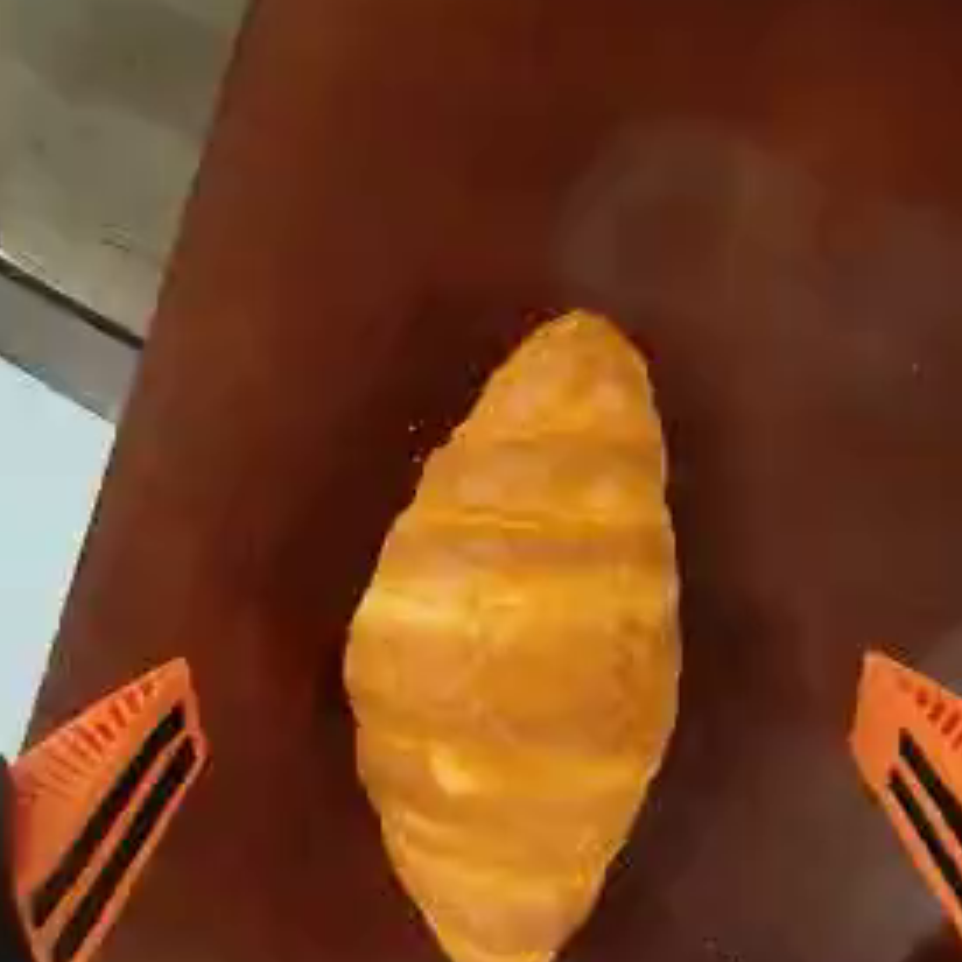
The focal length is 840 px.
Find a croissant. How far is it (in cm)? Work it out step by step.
Position in the image: (512, 648)
Edges: (348, 650), (676, 650)
Apparent size = 676 - 348 = 328 px
Real size: about 6.4 cm
Depth = focal length * real size / apparent size = 840 * 6.4 / 328 = 16.4 cm
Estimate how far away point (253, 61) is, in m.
0.184
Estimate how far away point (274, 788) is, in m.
0.202
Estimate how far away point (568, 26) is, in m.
0.182
